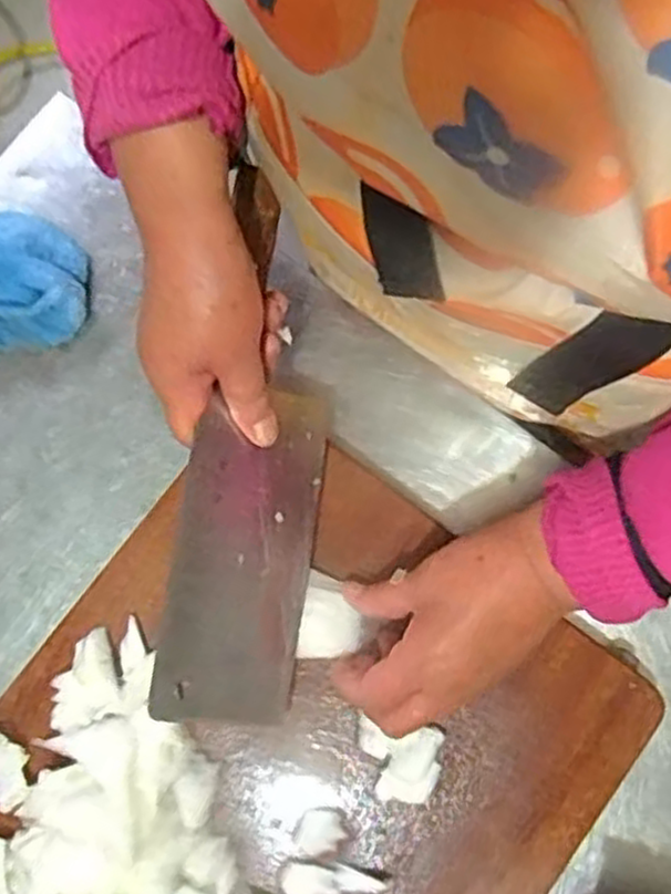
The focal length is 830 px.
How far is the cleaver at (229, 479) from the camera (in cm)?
47.7
